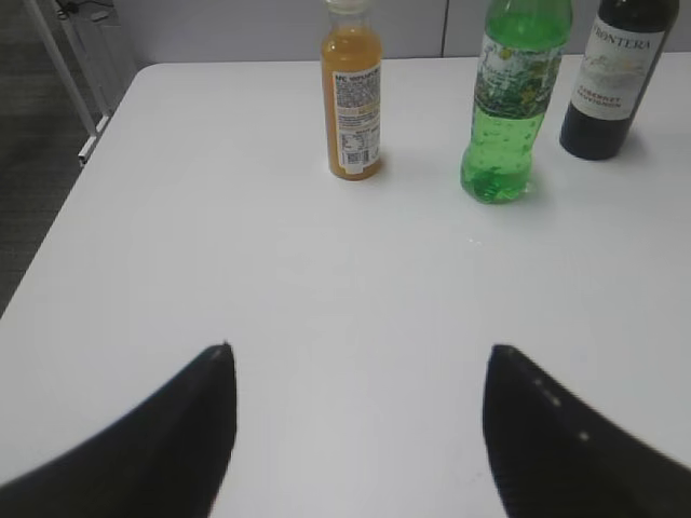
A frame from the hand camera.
Which side should the gripper move toward to increase its distance from the label? Answer: left
If the gripper moves 13 cm forward, will its fingertips overshoot the sprite? (Y/N) Answer: N
Are the parallel jaws to the left of the sprite? (Y/N) Answer: Y
